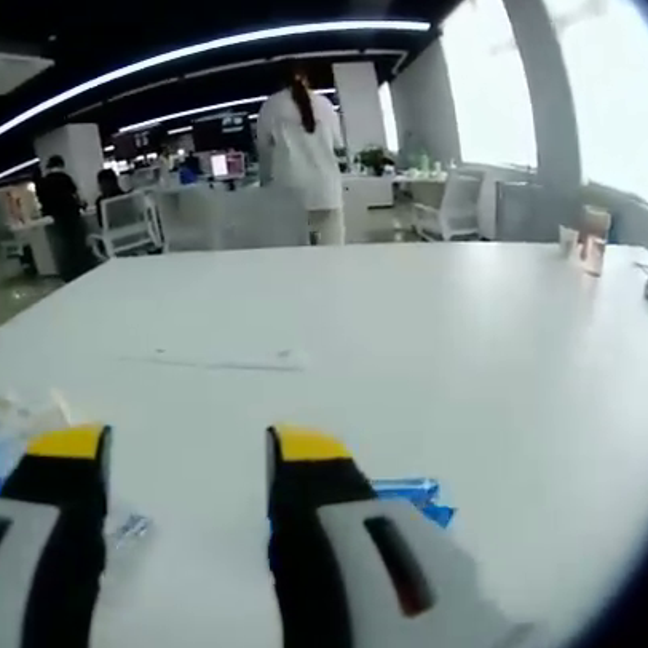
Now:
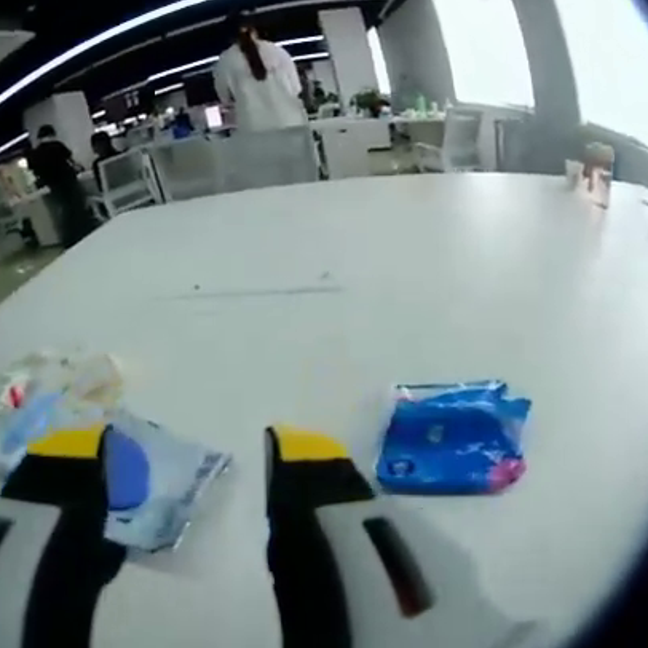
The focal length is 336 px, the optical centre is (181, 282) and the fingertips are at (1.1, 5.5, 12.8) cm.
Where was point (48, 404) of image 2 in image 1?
[5, 447]
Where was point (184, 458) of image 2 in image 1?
[117, 513]
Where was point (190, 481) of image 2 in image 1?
[118, 532]
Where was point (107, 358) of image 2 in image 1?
[61, 413]
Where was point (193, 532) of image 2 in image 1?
[118, 574]
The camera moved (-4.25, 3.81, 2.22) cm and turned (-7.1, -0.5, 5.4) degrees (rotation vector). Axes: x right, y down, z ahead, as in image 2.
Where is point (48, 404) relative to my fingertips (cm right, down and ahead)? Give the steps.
In image 1: (5, 447)
Lens distortion: too large to triangulate
Estimated depth ≈ 30.9 cm
Right of the camera ≈ -13.7 cm
Down from the camera ≈ 12.6 cm
From the fingertips = (right, down, depth) - fingertips = (-13.7, 12.6, 30.9) - (1.1, 5.5, 12.8) = (-14.8, 7.1, 18.1) cm
Would closing now pinch that exact spot? no
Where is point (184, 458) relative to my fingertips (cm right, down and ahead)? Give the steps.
In image 1: (117, 513)
Lens distortion: too large to triangulate
Estimated depth ≈ 25.3 cm
Right of the camera ≈ 0.2 cm
Down from the camera ≈ 14.8 cm
From the fingertips = (right, down, depth) - fingertips = (0.2, 14.8, 25.3) - (1.1, 5.5, 12.8) = (-0.9, 9.3, 12.5) cm
Would closing now pinch that exact spot? no
